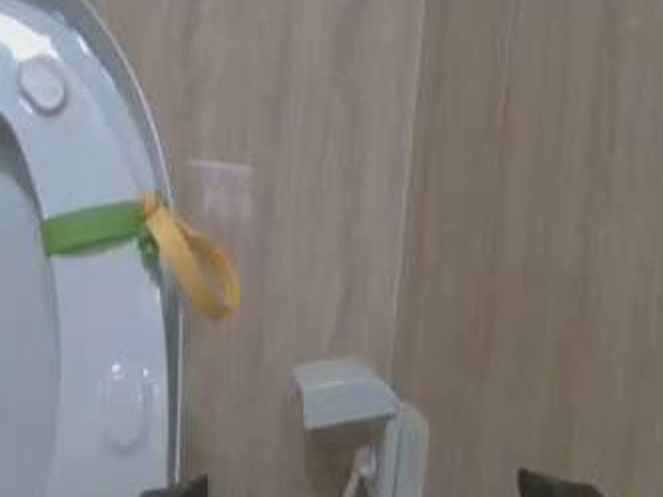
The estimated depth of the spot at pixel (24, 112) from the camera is 21 in.
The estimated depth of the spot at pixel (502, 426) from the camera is 24 in.
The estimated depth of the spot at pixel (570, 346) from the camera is 20 in.
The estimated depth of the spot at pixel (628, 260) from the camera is 18 in.
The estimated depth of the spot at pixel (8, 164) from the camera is 21 in.
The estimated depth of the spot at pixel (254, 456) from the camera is 34 in.
